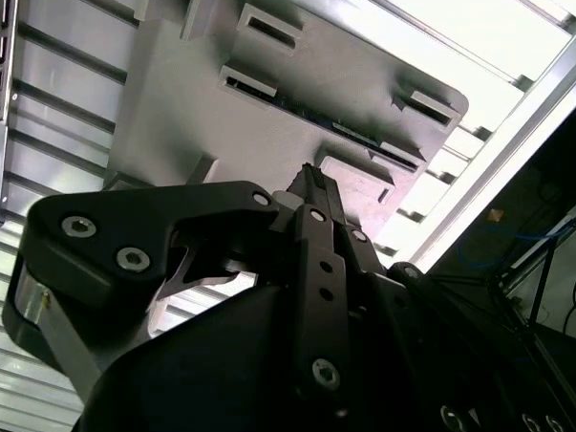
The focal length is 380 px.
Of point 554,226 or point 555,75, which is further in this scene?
point 554,226

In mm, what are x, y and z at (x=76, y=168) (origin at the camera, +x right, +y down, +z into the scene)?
(-167, -37, 295)

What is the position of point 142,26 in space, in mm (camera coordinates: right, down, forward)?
(-91, -119, 234)

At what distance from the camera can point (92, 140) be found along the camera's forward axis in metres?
0.283

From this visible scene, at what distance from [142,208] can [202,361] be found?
0.041 m

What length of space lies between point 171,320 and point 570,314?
4.878 ft

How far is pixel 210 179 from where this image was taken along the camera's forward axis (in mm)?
285

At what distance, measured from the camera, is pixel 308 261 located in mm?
95

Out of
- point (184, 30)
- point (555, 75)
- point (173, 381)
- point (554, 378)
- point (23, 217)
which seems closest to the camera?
point (173, 381)

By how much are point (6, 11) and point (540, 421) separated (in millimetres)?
309

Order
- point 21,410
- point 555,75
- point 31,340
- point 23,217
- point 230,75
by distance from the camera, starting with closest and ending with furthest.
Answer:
point 31,340 < point 230,75 < point 555,75 < point 23,217 < point 21,410

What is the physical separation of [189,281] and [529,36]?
10.07 inches

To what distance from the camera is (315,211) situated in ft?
0.430

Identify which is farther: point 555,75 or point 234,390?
point 555,75

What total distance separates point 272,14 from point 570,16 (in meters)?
0.183

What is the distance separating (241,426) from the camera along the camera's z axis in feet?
0.194

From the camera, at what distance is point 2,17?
0.717 feet

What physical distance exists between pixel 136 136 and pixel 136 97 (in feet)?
0.093

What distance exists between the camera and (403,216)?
309 mm

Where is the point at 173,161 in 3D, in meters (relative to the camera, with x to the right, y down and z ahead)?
(-0.086, -0.041, 0.282)

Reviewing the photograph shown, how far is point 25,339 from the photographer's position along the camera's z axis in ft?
0.275

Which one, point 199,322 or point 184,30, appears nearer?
point 199,322

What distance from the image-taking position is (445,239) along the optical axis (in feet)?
1.044
